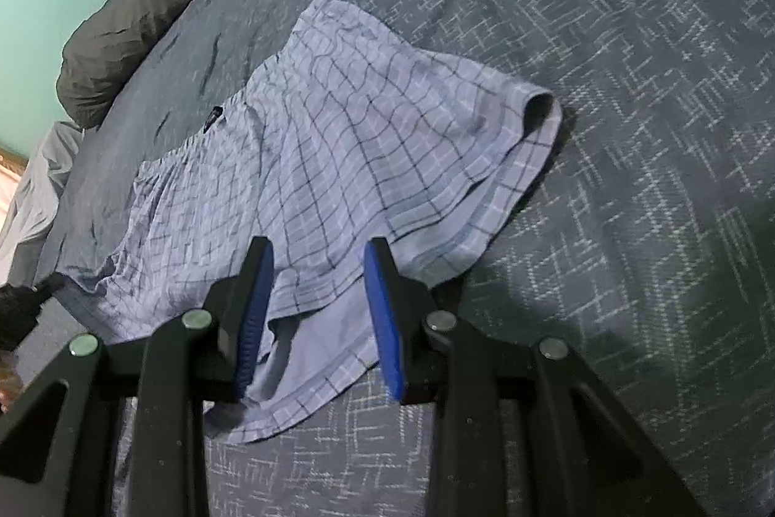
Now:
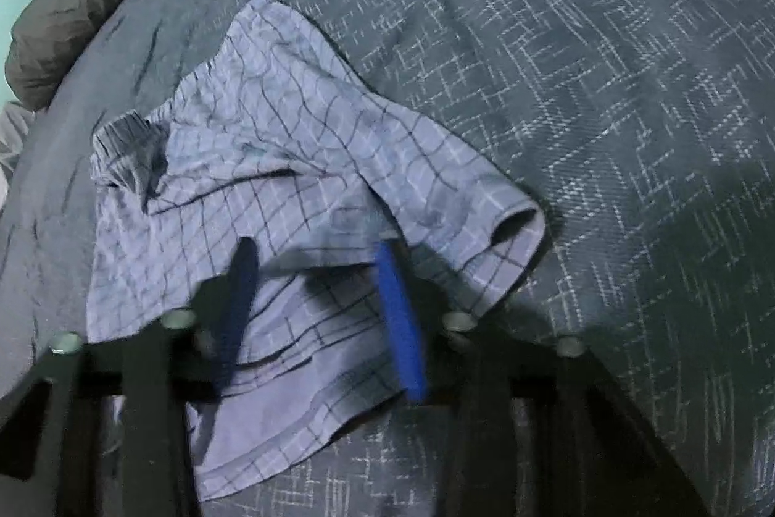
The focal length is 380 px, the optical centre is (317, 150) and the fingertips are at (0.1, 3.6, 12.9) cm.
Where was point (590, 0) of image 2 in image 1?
out of view
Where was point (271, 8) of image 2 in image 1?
[330, 5]
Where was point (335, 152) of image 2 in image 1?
[395, 99]
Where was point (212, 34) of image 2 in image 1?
[276, 35]
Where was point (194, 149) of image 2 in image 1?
[269, 119]
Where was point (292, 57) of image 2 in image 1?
[356, 36]
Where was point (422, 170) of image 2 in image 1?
[467, 88]
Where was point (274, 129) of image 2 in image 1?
[344, 89]
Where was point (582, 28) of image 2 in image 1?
out of view
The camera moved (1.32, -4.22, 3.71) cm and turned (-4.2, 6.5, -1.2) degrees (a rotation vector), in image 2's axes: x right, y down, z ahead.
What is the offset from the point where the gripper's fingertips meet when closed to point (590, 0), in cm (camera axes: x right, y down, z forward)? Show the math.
In image 1: out of view, so can't triangulate
Estimated depth ≈ 11.2 cm
Right of the camera ≈ 10.8 cm
Down from the camera ≈ -5.9 cm
Offset = (right, down, depth) − fingertips = (10.8, -5.9, 11.2) − (0.1, 3.6, 12.9) = (10.7, -9.5, -1.7) cm
Would the fingertips close on that exact spot? no
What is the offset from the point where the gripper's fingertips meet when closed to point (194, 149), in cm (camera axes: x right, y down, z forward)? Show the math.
In image 1: (269, 119)
Lens distortion: small
Corrected for the turn = (269, 119) rotated by (4.2, -6.5, 1.2) degrees = (225, 88)
Parallax in y = 88 − 149 = -61 px
Pixels from centre = 88 − 150 = -62 px
Depth = (focal length × move down − pixels from centre × move ahead) ÷ parallax = (380 × (-4.22) − (-62) × 3.71) ÷ (-61) = (-1603.6 − (-230.02)) ÷ (-61) = -1373.58 ÷ (-61) = 22.5 cm
Right of the camera ≈ -7.6 cm
Down from the camera ≈ -0.1 cm
Offset = (right, down, depth) − fingertips = (-7.6, -0.1, 22.5) − (0.1, 3.6, 12.9) = (-7.7, -3.7, 9.6) cm
Would the fingertips close on that exact spot? no
